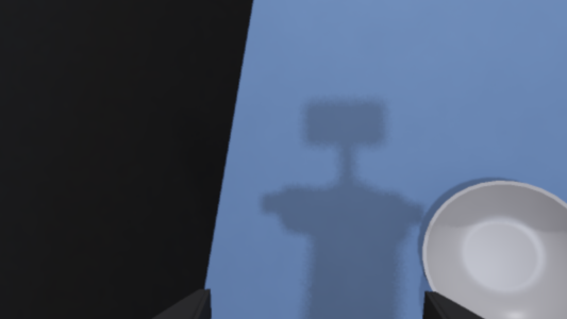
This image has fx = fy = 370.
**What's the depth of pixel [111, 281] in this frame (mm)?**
591 mm

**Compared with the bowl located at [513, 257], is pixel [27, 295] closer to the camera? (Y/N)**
N

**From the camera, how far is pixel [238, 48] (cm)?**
87.3 cm

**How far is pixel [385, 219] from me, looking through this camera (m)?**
0.363 m

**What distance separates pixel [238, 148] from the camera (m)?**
0.427 m

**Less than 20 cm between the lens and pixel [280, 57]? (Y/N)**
N

